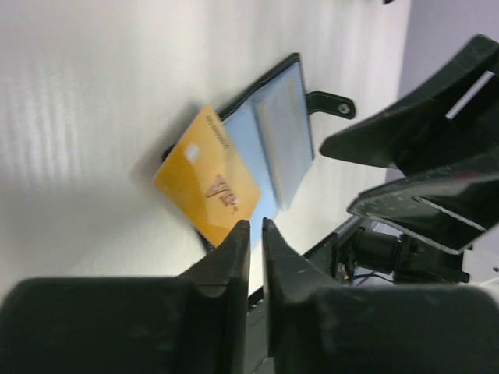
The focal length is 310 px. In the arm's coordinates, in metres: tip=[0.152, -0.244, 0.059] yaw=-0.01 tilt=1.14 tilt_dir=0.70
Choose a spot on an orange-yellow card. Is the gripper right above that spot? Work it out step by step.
Orange-yellow card: at (205, 177)
Spot straight below the gripper: (200, 214)
Gap right in the image ≈ 0.005 m
Gap up in the image ≈ 0.020 m
Image right, in the arm's axes = (cos(yaw), sin(yaw)) = (cos(-0.01), sin(-0.01)) = (1.000, -0.010)
Image up, in the arm's axes = (-sin(yaw), cos(yaw)) = (0.010, 1.000)
Move = gap right × image right + gap up × image up = 0.005 × (1.000, -0.010) + 0.020 × (0.010, 1.000) = (0.005, 0.020) m
Target = tip + move = (0.152, -0.244) + (0.005, 0.020) = (0.157, -0.224) m
Length of the move = √(0.005² + 0.020²) = 0.021 m
Lined up (within 0.02 m)? 0.021 ≥ 0.02, so no
